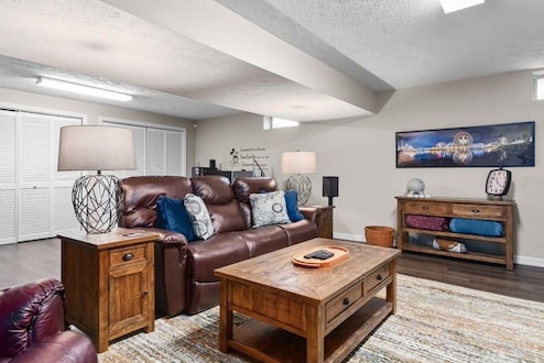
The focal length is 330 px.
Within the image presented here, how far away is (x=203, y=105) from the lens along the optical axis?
6104mm

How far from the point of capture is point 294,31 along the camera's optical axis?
2.96m

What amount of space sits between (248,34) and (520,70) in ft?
11.4

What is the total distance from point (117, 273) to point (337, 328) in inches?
56.5

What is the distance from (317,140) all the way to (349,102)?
1.46m

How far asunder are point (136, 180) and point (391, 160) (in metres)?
3.72

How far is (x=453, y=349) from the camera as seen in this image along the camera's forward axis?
210 centimetres

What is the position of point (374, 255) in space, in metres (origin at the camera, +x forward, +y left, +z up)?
(2.43, -0.75, -0.54)

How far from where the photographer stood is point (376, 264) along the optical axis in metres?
2.20

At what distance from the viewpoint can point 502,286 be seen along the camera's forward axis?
3.30m

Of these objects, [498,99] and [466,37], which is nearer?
[466,37]

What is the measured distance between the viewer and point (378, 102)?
515 centimetres

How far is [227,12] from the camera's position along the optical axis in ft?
8.46

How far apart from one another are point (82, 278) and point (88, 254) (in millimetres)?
196

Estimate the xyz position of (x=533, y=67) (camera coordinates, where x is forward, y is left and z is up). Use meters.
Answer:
(3.95, -3.10, 1.36)

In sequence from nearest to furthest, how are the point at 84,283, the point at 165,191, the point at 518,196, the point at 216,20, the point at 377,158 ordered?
the point at 84,283
the point at 216,20
the point at 165,191
the point at 518,196
the point at 377,158

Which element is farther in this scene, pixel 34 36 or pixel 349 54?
pixel 349 54

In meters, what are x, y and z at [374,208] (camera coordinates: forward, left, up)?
(5.22, -1.61, -0.42)

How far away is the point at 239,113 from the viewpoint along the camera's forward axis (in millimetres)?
7008

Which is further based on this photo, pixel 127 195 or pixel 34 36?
pixel 127 195

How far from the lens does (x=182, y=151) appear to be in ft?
24.9

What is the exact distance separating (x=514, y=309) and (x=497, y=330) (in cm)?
52

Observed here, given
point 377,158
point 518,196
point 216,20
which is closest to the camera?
point 216,20
